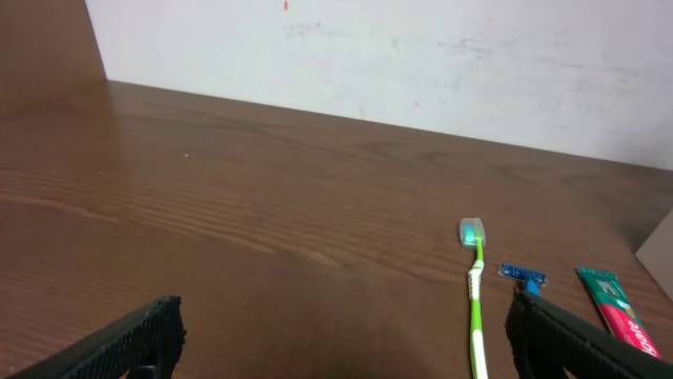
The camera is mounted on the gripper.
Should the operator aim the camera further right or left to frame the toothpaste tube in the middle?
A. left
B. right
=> B. right
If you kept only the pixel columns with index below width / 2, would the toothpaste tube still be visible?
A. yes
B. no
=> B. no
